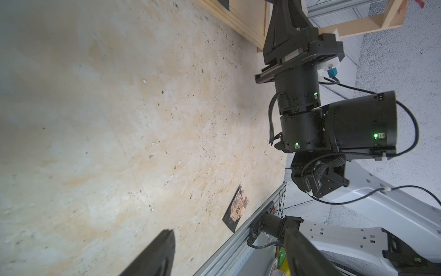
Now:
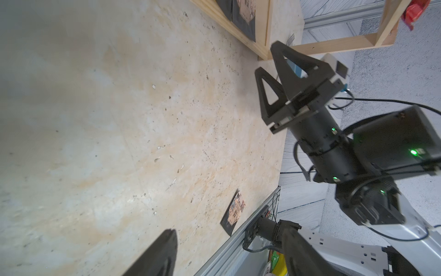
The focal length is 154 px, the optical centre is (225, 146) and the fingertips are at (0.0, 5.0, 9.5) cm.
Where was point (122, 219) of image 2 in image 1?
[118, 216]
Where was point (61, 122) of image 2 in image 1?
[47, 119]
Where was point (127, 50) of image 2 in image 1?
[114, 43]
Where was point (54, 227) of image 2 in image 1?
[46, 224]
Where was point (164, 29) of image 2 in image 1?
[153, 21]
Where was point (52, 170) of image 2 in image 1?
[41, 168]
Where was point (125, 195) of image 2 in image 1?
[119, 192]
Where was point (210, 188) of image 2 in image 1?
[210, 184]
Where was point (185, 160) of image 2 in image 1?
[182, 156]
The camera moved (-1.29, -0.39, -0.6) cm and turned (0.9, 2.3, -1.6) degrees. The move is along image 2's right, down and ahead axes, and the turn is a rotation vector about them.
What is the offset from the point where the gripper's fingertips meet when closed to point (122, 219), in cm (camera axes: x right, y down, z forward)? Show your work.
Match in image 1: (118, 216)
Lens distortion: small
With the camera's turn undone = (118, 216) rotated by (-0.9, -2.3, 1.6) degrees = (106, 218)
Shift in x = 106 - 122 = -16 px
Pixels from centre = 106 - 225 = -119 px
Depth = (focal length × move right - pixels from centre × move ahead) / shift = (154 × (-1.29) - (-119) × (-0.6)) / (-16) = (-198.66 - 71.4) / (-16) = -270.06 / (-16) = 16.9 cm
Right of the camera ≈ -11.4 cm
Down from the camera ≈ 7.6 cm
From the fingertips = (right, down, depth) - fingertips = (-11.4, 7.6, 16.9) - (0.0, 5.0, 9.5) = (-11.4, 2.6, 7.4) cm
Between the fingers? no
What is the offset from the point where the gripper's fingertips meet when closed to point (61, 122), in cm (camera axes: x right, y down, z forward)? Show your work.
Match in image 1: (47, 119)
Lens distortion: small
With the camera's turn undone = (47, 119) rotated by (-0.9, -2.3, 1.6) degrees = (33, 115)
Shift in x = 33 - 61 = -28 px
Pixels from centre = 33 - 225 = -192 px
Depth = (focal length × move right - pixels from centre × move ahead) / shift = (154 × (-1.29) - (-192) × (-0.6)) / (-28) = (-198.66 - 115.2) / (-28) = -313.86 / (-28) = 11.2 cm
Right of the camera ≈ -12.0 cm
Down from the camera ≈ -1.6 cm
From the fingertips = (right, down, depth) - fingertips = (-12.0, -1.6, 11.2) - (0.0, 5.0, 9.5) = (-12.0, -6.6, 1.7) cm
Between the fingers? no
